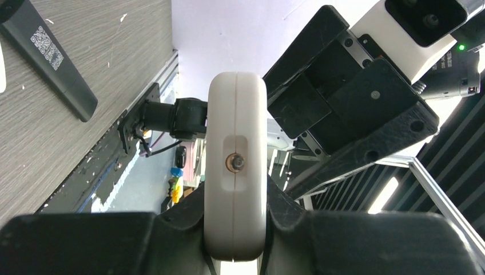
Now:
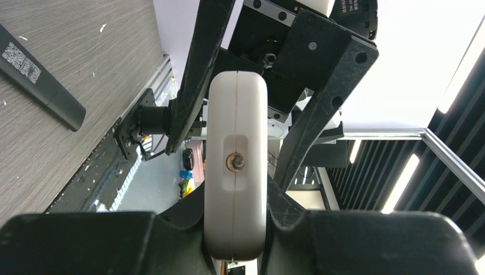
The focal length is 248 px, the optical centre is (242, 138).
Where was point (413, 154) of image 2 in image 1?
[392, 178]
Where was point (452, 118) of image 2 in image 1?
[434, 148]
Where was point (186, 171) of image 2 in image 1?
[177, 168]
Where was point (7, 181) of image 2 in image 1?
[14, 169]
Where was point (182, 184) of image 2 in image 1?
[171, 181]
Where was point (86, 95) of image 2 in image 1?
[99, 85]
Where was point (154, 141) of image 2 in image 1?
[152, 138]
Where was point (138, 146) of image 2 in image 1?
[138, 141]
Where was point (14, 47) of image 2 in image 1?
[43, 31]
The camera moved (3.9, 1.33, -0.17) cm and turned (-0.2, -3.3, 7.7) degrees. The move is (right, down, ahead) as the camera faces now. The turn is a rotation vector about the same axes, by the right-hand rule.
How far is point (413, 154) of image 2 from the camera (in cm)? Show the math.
In image 1: (392, 178)
Lens distortion: small
Corrected for the turn = (392, 178) rotated by (0.2, 3.3, -7.7) degrees = (416, 156)
Shift in x = 416 - 413 = 3 px, too small to triangulate
Depth by eye ≈ 257.6 cm
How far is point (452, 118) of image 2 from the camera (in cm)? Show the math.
In image 1: (434, 148)
Lens distortion: small
Corrected for the turn = (434, 148) rotated by (0.2, 3.3, -7.7) degrees = (457, 120)
Shift in x = 457 - 452 = 5 px, too small to triangulate
Depth by eye ≈ 206.9 cm
